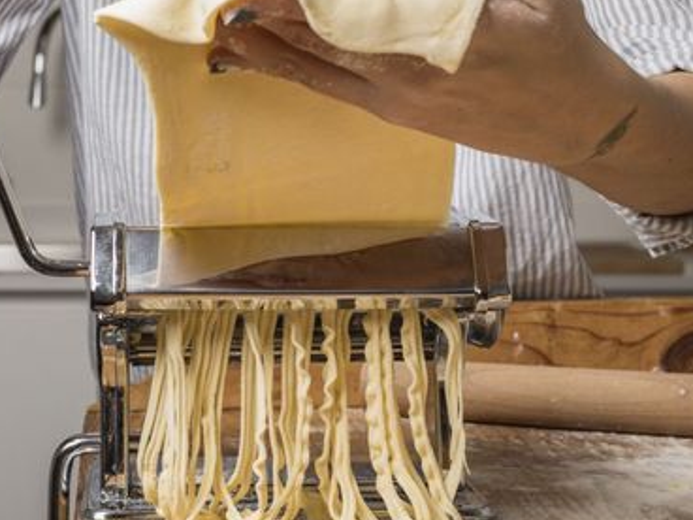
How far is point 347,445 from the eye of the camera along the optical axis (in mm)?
876

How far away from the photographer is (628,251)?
8.17 feet

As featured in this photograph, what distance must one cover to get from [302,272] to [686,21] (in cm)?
49

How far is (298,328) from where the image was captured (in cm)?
87

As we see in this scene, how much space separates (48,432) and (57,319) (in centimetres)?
16

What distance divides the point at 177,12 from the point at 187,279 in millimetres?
177

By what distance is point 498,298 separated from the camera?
85 centimetres

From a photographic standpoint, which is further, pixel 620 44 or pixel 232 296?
pixel 620 44

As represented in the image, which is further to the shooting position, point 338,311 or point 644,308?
point 644,308

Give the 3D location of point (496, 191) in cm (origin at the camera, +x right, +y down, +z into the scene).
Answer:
(13, -6, 134)

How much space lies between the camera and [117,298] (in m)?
0.80

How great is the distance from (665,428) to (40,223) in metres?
1.72

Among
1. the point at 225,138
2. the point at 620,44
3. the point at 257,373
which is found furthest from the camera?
the point at 620,44

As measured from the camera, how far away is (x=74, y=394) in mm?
2067

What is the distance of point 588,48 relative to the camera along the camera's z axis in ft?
2.46

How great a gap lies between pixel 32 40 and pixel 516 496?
1.86 m

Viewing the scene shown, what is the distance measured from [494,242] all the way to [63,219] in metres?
1.89

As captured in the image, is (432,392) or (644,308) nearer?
(432,392)

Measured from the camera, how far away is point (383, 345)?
88 centimetres

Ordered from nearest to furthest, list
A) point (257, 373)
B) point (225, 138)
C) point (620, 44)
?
point (225, 138) → point (257, 373) → point (620, 44)

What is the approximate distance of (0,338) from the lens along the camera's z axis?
6.76ft

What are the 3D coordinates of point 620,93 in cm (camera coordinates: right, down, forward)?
(14, -9, 82)

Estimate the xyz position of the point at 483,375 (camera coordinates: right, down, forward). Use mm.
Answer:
(101, 86, 1136)
